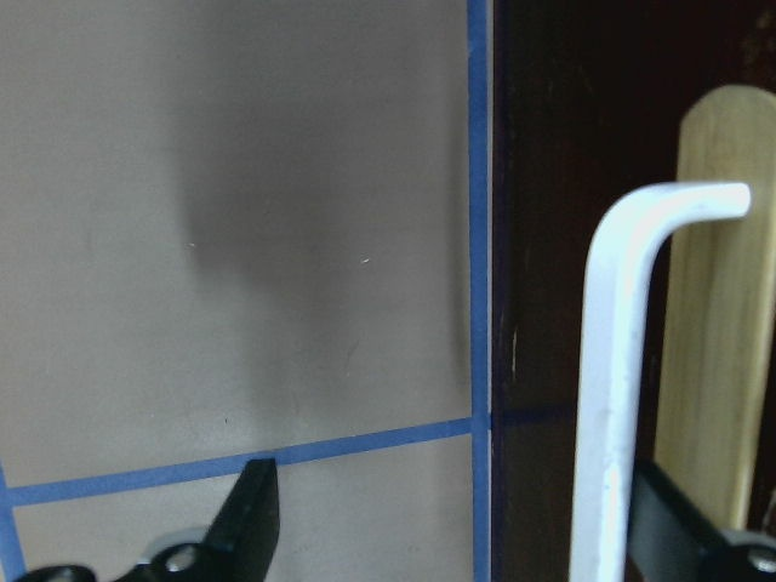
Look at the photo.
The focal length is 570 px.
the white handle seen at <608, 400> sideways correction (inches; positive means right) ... 1.5
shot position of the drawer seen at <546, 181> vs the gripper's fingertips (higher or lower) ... higher
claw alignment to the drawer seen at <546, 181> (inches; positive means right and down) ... (2.0, -2.6)
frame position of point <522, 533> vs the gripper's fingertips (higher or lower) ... lower
